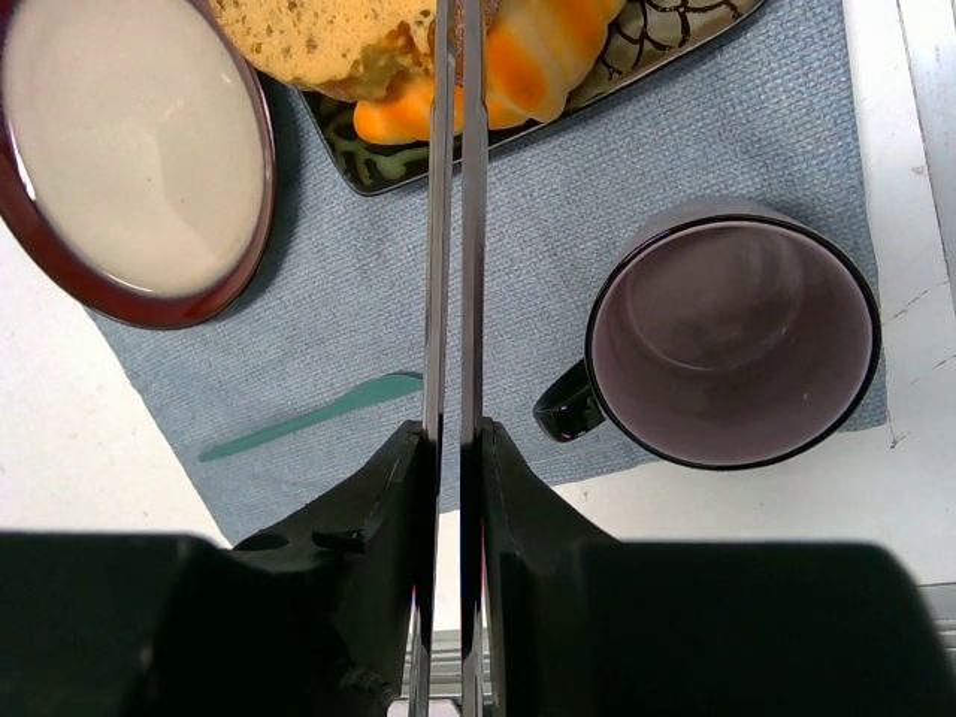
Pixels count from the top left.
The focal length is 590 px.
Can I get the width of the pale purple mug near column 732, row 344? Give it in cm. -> 8.8 cm.
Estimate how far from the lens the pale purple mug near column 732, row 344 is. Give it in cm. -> 26.6 cm.
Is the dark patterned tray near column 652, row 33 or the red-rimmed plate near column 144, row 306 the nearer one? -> The dark patterned tray.
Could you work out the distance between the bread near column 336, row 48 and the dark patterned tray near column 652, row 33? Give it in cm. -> 11.8 cm.
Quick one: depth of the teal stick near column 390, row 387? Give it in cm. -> 32.8 cm.
